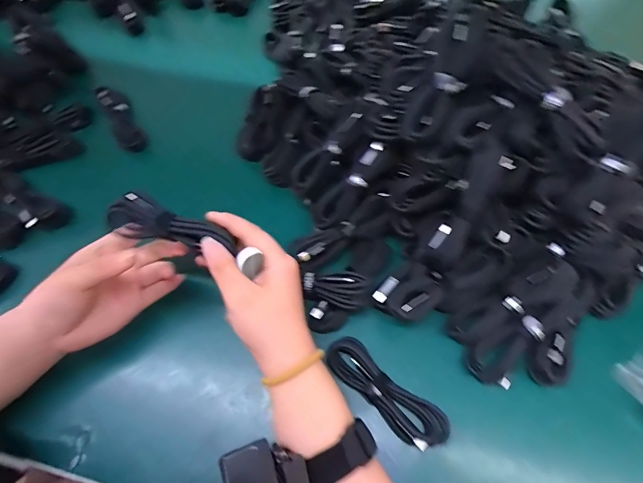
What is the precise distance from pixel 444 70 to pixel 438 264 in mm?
166

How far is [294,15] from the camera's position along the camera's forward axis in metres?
0.53

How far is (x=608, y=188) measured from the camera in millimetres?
325

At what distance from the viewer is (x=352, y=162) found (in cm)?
35.1

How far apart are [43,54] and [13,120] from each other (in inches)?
3.81

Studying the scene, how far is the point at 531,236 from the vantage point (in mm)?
330

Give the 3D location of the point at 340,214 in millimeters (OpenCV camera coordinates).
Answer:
(19, -27, 348)

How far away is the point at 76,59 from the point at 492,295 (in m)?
0.62

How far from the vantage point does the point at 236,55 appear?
62.6 cm

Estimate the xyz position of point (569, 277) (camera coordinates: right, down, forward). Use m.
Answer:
(0.213, 0.031, 0.302)

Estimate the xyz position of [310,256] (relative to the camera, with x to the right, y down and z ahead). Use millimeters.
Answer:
(-11, 14, 341)

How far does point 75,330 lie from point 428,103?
0.34 metres

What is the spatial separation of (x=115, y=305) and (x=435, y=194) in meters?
0.29

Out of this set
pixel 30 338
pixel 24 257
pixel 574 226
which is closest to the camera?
pixel 30 338

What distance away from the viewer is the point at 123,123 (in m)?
0.44

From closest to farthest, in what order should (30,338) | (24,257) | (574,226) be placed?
1. (30,338)
2. (574,226)
3. (24,257)

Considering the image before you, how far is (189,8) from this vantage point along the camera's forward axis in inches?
22.20

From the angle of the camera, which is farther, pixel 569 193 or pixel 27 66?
pixel 27 66

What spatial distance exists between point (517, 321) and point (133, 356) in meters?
0.36

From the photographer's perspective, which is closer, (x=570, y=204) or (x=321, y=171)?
(x=570, y=204)

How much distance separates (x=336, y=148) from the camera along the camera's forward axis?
0.35m

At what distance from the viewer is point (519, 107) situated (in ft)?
0.95

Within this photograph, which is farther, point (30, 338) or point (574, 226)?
point (574, 226)
